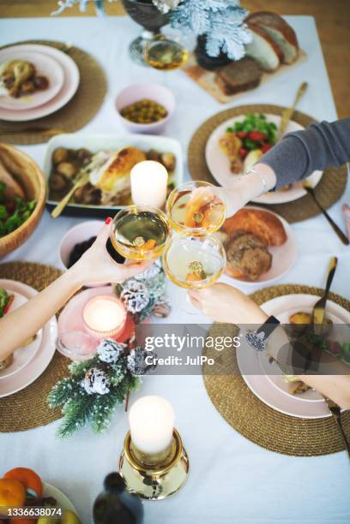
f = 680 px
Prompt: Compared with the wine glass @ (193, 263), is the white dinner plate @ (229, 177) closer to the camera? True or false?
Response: false

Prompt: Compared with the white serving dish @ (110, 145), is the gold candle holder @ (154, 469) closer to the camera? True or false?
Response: true

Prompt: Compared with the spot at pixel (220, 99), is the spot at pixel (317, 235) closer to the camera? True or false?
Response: true

